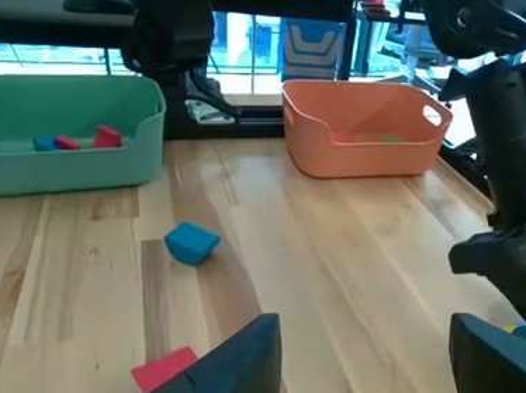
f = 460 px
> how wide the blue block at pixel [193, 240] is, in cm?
3.5 centimetres
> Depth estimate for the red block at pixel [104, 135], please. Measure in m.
0.512 metres
